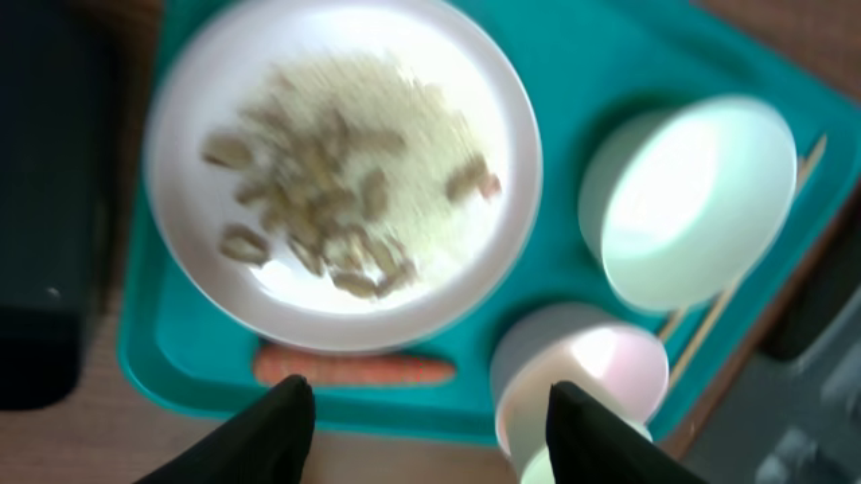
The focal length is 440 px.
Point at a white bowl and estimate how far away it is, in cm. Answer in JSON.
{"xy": [689, 188], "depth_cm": 27.7}
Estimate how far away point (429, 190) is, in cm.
23.0
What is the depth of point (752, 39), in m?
0.249
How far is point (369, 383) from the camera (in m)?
0.265
